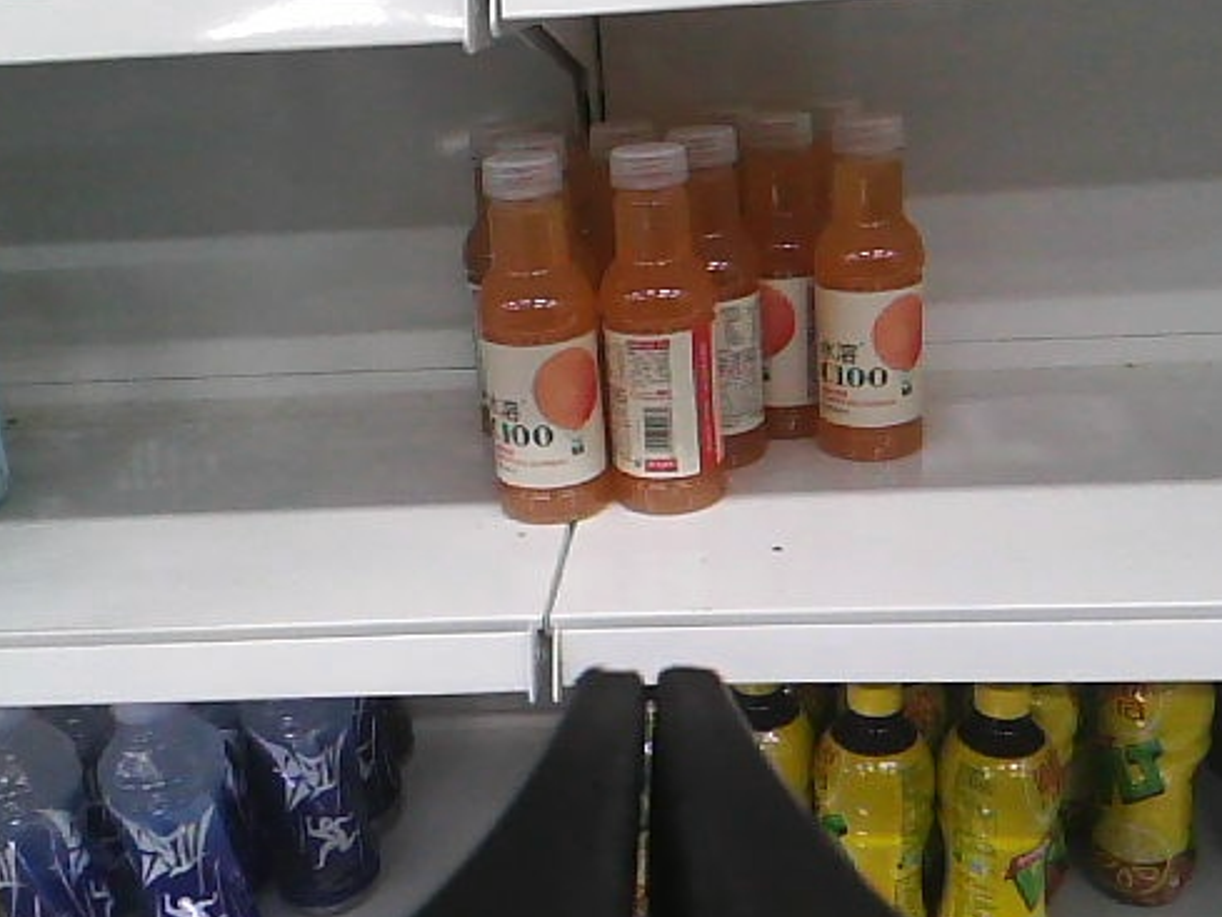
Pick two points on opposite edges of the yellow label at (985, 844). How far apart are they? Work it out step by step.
True size ≈ 5.3 cm
Edge pixels: (948, 842), (1048, 848)
Size in the image = √((1048 - 948)² + (848 - 842)²) = 100 px
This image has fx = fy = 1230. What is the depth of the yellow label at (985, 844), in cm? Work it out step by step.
Distance from the camera = focal length × true size / size in the image = 1230 × 5.3 / 100 = 65.2 cm
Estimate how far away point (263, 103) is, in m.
0.84
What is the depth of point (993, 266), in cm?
84.6
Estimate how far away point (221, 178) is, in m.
0.86
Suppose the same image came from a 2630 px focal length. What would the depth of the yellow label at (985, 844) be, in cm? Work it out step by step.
Distance from the camera = focal length × true size / size in the image = 2630 × 5.3 / 100 = 139.4 cm
